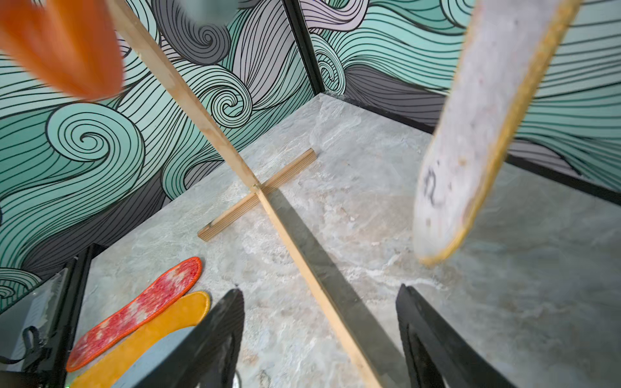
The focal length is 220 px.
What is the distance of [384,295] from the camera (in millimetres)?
265

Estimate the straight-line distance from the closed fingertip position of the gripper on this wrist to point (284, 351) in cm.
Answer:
21.5

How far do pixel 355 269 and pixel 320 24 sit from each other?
509 mm

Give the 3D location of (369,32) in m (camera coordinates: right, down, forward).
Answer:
(0.101, -0.281, 0.414)

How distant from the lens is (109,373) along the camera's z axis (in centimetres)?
32.6

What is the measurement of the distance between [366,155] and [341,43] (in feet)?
0.829

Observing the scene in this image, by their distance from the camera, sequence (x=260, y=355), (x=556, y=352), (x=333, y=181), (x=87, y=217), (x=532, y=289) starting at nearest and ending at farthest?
(x=556, y=352) → (x=532, y=289) → (x=260, y=355) → (x=333, y=181) → (x=87, y=217)

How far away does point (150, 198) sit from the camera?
0.586 meters

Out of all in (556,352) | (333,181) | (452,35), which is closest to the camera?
(556,352)

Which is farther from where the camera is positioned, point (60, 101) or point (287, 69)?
point (287, 69)

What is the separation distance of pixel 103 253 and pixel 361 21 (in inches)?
30.70

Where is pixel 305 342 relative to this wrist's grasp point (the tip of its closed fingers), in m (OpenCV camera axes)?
(-0.014, 0.118, 0.166)

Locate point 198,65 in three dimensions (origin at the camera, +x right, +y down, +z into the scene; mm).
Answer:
(-278, -278, 515)

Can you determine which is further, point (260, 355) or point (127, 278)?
point (127, 278)

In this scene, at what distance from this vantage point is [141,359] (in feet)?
1.054

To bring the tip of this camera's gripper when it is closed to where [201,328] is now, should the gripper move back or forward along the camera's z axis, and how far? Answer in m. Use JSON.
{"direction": "back", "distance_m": 0.021}

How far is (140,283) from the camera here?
428 millimetres

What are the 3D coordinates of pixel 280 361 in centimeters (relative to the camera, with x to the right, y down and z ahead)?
(-4.2, 18.7, 25.8)

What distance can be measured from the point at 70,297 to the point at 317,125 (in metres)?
0.654

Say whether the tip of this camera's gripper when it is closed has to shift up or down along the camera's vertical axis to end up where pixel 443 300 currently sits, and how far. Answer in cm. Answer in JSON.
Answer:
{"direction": "down", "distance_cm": 6.1}

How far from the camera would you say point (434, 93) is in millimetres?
378

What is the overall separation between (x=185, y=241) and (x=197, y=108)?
289 mm

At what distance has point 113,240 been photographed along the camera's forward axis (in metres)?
0.591

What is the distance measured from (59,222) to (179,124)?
13.85 inches

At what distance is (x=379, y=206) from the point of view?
1.139 ft

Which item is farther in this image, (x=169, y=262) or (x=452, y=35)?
(x=169, y=262)

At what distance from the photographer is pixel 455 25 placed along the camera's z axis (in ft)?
0.976
